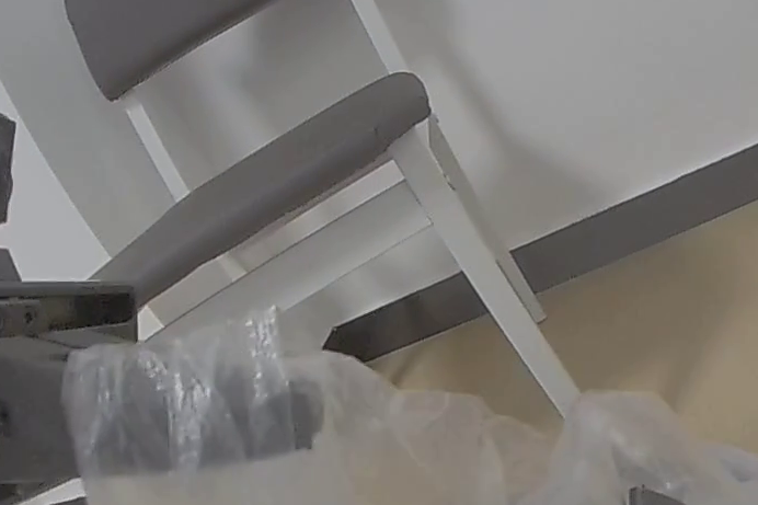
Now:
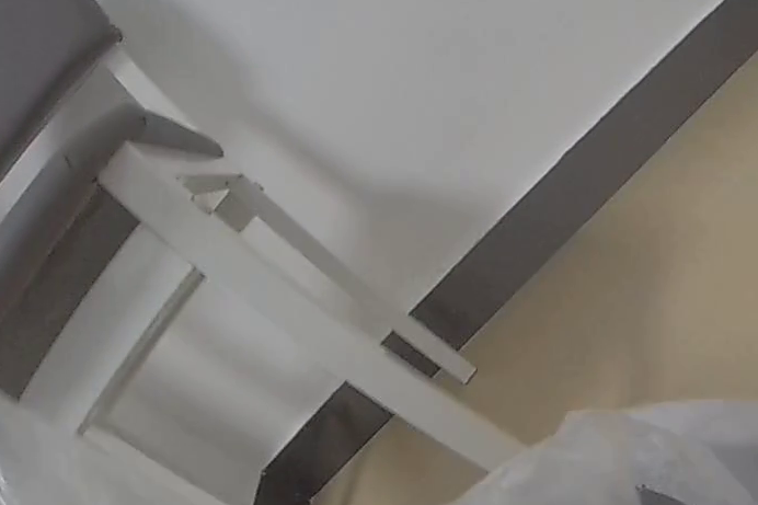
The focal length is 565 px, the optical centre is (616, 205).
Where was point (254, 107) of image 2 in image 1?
[448, 46]
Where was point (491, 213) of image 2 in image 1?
[605, 198]
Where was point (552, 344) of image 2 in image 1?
[617, 325]
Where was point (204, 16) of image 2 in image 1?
out of view
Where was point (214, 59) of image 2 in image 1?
out of view
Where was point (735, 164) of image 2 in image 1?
out of view
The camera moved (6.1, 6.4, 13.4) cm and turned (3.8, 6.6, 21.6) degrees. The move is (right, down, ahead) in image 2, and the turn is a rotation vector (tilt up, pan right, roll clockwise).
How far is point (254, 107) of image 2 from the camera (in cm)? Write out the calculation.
Match in image 1: (448, 46)
Lens distortion: too large to triangulate
Depth by eye ~ 62.6 cm
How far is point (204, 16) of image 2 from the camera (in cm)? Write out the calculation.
Match in image 1: out of view, so can't triangulate
Depth by eye ~ 57.3 cm
